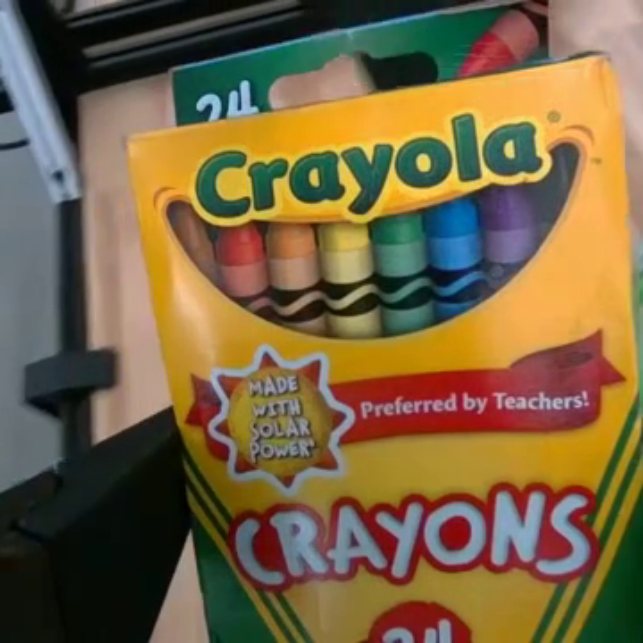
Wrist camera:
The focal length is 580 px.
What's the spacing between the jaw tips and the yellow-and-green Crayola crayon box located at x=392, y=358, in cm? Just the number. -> 3.3
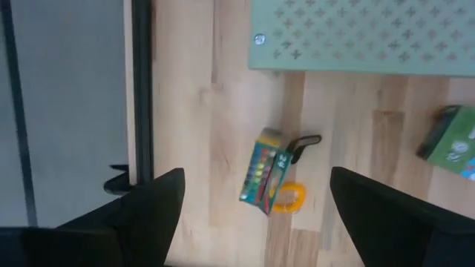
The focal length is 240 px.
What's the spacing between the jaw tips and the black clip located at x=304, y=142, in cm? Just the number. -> 23.9
